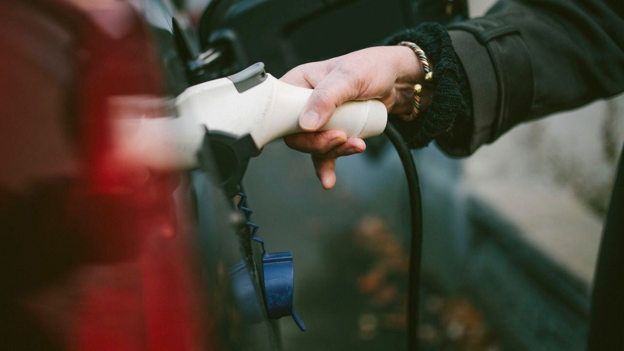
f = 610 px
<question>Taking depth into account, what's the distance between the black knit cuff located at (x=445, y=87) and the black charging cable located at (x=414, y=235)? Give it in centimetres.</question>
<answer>around 13.5 cm</answer>
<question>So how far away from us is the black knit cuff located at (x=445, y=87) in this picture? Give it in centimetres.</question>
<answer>around 54.4 cm</answer>
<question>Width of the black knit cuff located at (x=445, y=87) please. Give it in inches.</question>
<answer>around 4.1 in</answer>
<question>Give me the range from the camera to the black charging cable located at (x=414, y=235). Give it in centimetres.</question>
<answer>around 55.7 cm</answer>
